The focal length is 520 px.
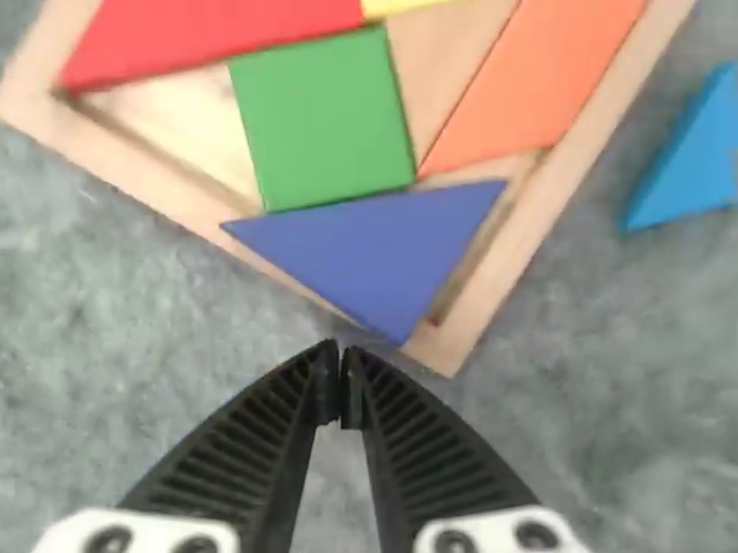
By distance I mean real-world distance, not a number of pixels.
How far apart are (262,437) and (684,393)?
0.394ft

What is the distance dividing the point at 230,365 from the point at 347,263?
43mm

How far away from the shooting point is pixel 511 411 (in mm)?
144

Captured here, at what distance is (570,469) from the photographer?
148 mm

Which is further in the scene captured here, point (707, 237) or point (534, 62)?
point (707, 237)

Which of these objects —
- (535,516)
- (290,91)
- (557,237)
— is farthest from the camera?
(557,237)

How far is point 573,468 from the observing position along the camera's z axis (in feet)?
0.485

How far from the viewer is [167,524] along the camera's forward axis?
73mm

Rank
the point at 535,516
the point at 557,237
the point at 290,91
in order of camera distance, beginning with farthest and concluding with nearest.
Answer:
the point at 557,237 > the point at 290,91 > the point at 535,516

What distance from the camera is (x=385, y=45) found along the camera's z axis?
0.383 ft

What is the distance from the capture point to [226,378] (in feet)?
0.442

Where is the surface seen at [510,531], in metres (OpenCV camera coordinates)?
(0.021, 0.037, 0.074)

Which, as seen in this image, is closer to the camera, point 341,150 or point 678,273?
point 341,150

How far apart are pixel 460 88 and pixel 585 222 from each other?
5.0cm

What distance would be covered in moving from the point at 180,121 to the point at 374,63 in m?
0.047

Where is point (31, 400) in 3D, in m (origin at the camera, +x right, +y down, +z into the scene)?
(-0.083, 0.033, 0.132)

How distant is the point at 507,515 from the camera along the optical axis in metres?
0.076

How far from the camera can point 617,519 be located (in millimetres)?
151

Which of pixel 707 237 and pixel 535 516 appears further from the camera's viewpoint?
pixel 707 237

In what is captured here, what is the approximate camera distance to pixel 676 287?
0.469 feet

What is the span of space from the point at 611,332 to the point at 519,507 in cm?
7.9

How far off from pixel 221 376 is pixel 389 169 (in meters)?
0.067

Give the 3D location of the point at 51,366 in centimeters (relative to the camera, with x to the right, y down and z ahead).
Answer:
(-7.8, 2.4, 13.1)
